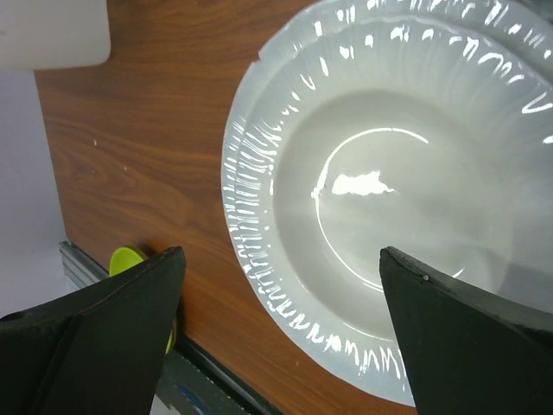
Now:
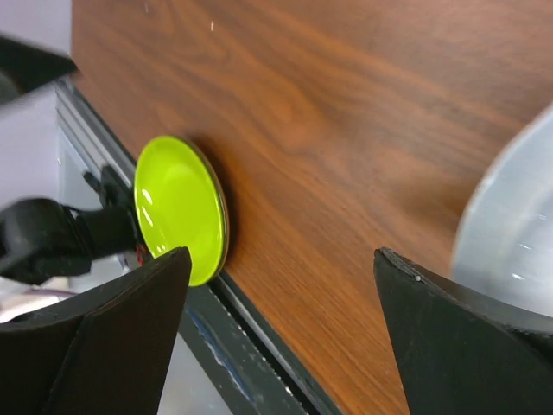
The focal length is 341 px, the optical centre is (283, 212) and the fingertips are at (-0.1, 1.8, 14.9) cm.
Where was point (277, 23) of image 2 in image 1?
[150, 153]
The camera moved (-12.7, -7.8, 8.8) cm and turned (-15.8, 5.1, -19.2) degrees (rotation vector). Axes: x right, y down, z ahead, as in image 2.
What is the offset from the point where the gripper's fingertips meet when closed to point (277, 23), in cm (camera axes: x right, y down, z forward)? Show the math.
Match in image 1: (150, 153)
Lens distortion: small
Without the rotation = (150, 153) rotated by (15.8, -5.1, 19.2) degrees = (145, -9)
Shift in x = 145 − 277 = -132 px
Pixels from centre = 145 − 283 = -138 px
Depth = (focal length × move right − pixels from centre × move ahead) ÷ shift = (341 × (-12.7) − (-138) × 8.8) ÷ (-132) = (-4330.7 − (-1214.4)) ÷ (-132) = -3116.3 ÷ (-132) = 23.6 cm
Right of the camera = (x − centre x) × depth ÷ focal length = (277 − 283) × 23.6 ÷ 341 = -0.4 cm
Down from the camera = (y − centre y) × depth ÷ focal length = (23 − 212) × 23.6 ÷ 341 = -13.1 cm
From the fingertips = (right, down, depth) − fingertips = (-0.4, -13.1, 23.6) − (-0.1, 1.8, 14.9) = (-0.3, -14.9, 8.7) cm
Would the fingertips close on that exact spot? no
